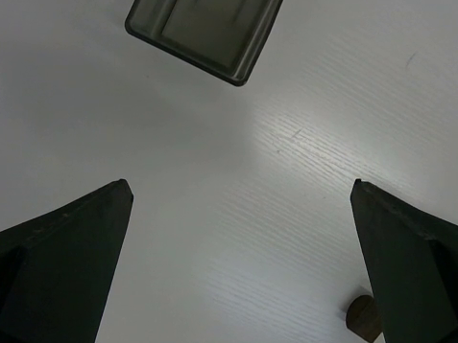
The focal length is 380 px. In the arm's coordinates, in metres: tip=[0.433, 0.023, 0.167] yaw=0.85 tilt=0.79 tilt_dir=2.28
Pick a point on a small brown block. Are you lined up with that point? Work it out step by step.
Small brown block: at (362, 314)
Spot straight below the gripper: (218, 147)
Offset right in the image: about 0.122 m
Offset up in the image: about -0.147 m
Image right, in the arm's axes = (cos(yaw), sin(yaw)) = (cos(0.85), sin(0.85)) = (0.660, 0.751)
Image up, in the arm's axes = (-sin(yaw), cos(yaw)) = (-0.751, 0.660)
Move = offset right * image right + offset up * image up = 0.122 * (0.660, 0.751) + (-0.147) * (-0.751, 0.660) = (0.191, -0.005) m
Target = tip + move = (0.433, 0.023) + (0.191, -0.005) = (0.624, 0.018) m
Distance to move = sqrt(0.191^2 + (-0.005)^2) = 0.191 m
Lined up (within 0.02 m)? 0.191 >= 0.02, so no
